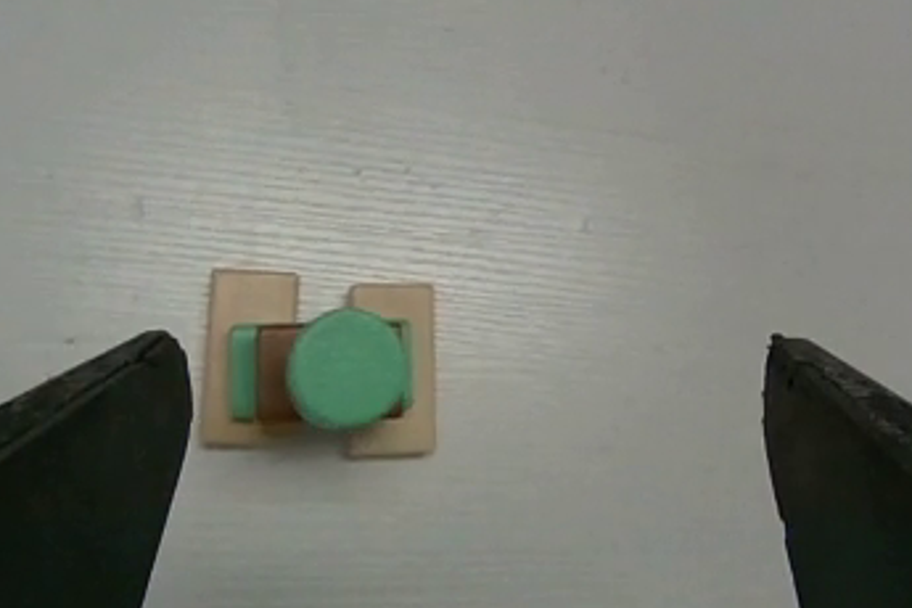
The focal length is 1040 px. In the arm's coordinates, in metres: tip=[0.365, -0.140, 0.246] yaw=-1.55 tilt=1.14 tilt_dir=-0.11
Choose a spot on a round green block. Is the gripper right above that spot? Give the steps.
Round green block: at (350, 366)
Spot straight below the gripper: (366, 415)
Gap right in the picture ≈ -0.005 m
Gap up in the picture ≈ 0.012 m
Picture right, in the arm's axes = (cos(yaw), sin(yaw)) = (cos(-1.55), sin(-1.55)) = (0.021, -1.000)
Picture up, in the arm's axes = (-sin(yaw), cos(yaw)) = (1.000, 0.021)
Move = gap right × picture right + gap up × picture up = -0.005 × (0.021, -1.000) + 0.012 × (1.000, 0.021) = (0.012, 0.005) m
Goal = tip + move = (0.365, -0.140) + (0.012, 0.005) = (0.377, -0.135) m
Length of the move = √(0.012² + 0.005²) = 0.013 m
Lined up (within 0.02 m)? 0.013 < 0.02, so yes
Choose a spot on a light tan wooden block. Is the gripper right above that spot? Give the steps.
Light tan wooden block: at (244, 297)
Spot straight below the gripper: (366, 415)
Gap right in the picture ≈ -0.031 m
Gap up in the picture ≈ 0.047 m
Picture right, in the arm's axes = (cos(yaw), sin(yaw)) = (cos(-1.55), sin(-1.55)) = (0.021, -1.000)
Picture up, in the arm's axes = (-sin(yaw), cos(yaw)) = (1.000, 0.021)
Move = gap right × picture right + gap up × picture up = -0.031 × (0.021, -1.000) + 0.047 × (1.000, 0.021) = (0.046, 0.032) m
Goal = tip + move = (0.365, -0.140) + (0.046, 0.032) = (0.411, -0.108) m
Length of the move = √(0.046² + 0.032²) = 0.056 m
Lined up (within 0.02 m)? 0.056 ≥ 0.02, so no
